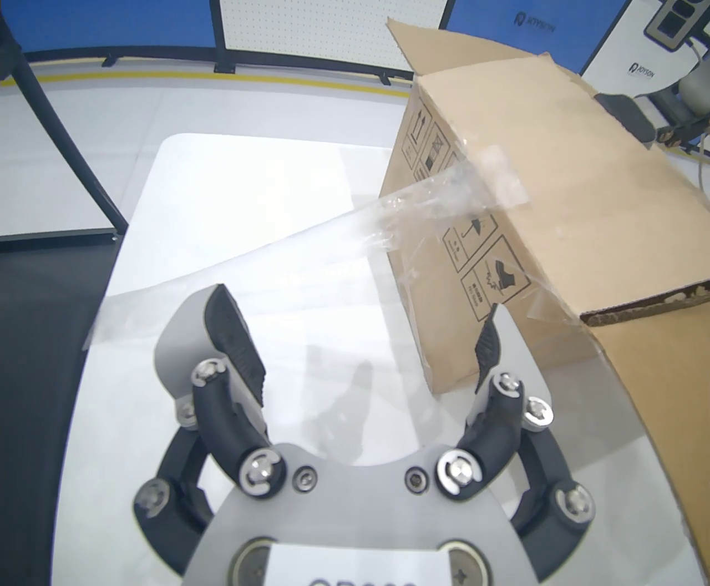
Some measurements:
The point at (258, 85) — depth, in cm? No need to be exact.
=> 171 cm
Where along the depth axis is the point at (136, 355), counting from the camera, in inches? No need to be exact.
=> 8 in
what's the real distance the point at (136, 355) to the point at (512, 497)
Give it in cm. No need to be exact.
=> 34 cm
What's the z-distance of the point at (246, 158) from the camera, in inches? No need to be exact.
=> 14 in
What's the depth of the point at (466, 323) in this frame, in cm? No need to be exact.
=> 18 cm
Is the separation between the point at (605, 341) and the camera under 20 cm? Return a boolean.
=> true
